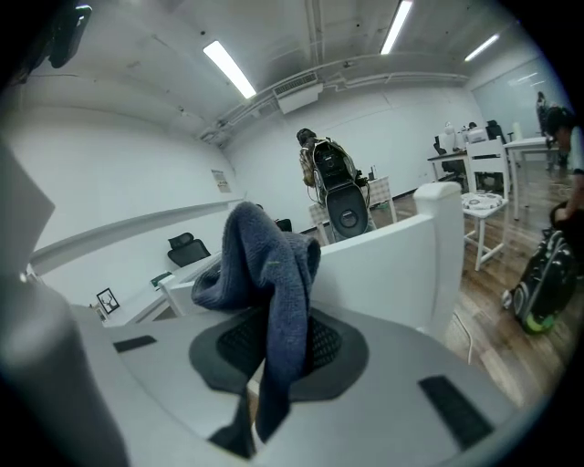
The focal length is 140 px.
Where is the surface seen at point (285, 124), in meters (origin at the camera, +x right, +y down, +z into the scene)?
(-0.015, -2.536, 2.727)

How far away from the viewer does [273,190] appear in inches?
127.07

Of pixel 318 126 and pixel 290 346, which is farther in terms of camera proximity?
pixel 318 126

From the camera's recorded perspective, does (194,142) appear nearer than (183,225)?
No

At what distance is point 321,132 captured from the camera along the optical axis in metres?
2.630

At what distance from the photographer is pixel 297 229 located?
3.363m

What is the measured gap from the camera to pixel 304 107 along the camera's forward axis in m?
2.514

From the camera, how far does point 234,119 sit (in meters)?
2.325

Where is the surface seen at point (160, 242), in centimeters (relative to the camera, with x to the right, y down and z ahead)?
(-152.0, 10.4, 133.4)

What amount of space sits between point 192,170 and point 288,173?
6.534 ft

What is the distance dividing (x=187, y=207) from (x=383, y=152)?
3.954 m

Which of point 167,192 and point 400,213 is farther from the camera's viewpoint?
point 400,213

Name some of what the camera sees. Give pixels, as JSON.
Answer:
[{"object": "cloth", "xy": [268, 264]}, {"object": "rail", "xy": [392, 264]}]

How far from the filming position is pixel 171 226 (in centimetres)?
153.7

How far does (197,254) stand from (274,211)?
214.4cm

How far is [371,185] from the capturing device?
4.417ft

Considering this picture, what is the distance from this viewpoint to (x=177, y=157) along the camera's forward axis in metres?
1.757

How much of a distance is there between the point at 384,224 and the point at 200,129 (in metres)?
3.811
